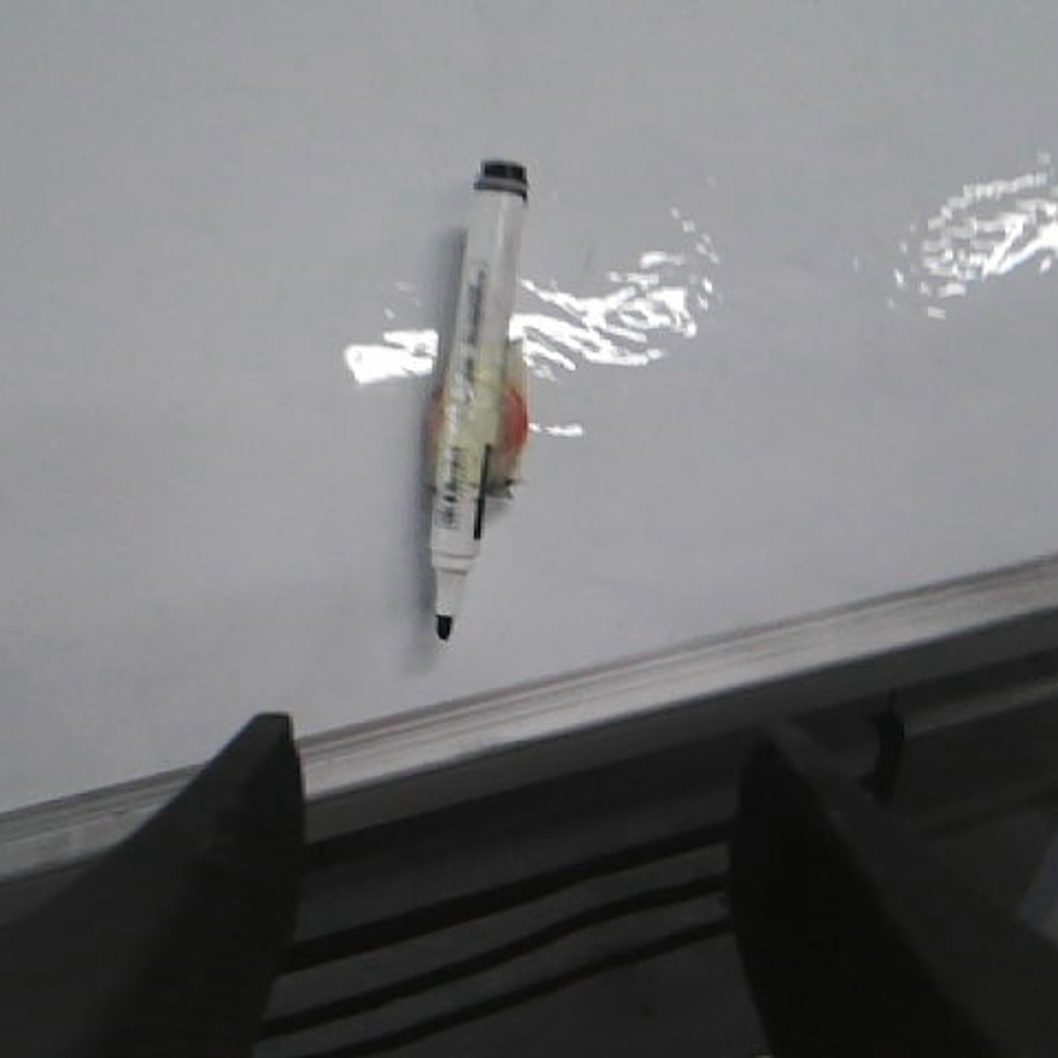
Measured end to end, the marker is approximately 5.3 inches.
The span of the marker from edge to edge is 0.6 inches.
